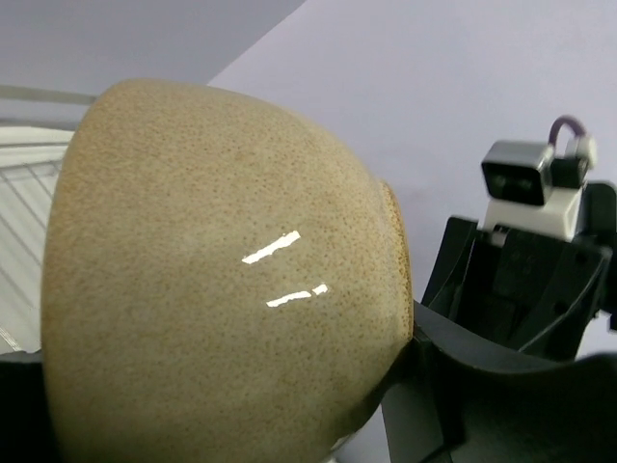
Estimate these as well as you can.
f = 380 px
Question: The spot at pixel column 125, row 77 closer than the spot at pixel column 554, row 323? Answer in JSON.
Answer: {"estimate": false}

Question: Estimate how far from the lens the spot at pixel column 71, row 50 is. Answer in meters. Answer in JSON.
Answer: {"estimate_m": 0.368}

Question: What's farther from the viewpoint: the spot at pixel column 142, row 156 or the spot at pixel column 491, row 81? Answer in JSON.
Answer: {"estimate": "spot at pixel column 491, row 81"}

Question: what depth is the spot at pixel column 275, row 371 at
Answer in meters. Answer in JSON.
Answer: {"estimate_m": 0.067}

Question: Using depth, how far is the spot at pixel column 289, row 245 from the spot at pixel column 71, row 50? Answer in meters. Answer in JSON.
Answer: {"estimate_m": 0.419}

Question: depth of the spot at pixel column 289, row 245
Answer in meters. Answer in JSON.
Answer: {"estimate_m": 0.068}

